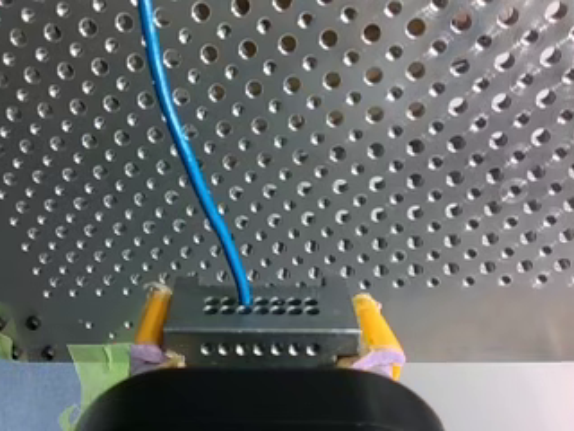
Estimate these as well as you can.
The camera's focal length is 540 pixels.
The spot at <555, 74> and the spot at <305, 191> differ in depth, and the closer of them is the spot at <555, 74>.
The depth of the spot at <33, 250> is 35.5 cm.
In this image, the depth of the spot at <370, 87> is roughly 27.6 cm.
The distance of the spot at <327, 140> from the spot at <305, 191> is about 3.5 cm.
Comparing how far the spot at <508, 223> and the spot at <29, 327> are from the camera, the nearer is the spot at <508, 223>.
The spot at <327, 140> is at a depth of 29.3 cm.
